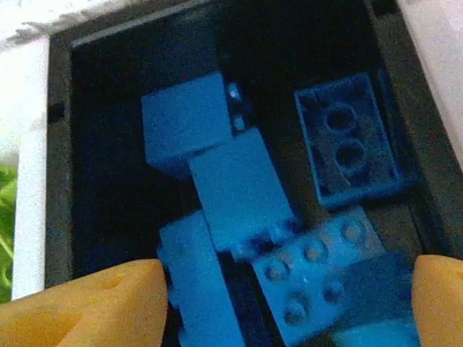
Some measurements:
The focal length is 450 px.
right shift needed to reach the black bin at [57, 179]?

no

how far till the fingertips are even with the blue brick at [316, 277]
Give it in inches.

2.0 inches

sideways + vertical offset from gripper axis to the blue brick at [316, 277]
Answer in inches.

right by 0.4 inches / down by 2.0 inches

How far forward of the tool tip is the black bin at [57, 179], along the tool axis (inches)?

1.9 inches

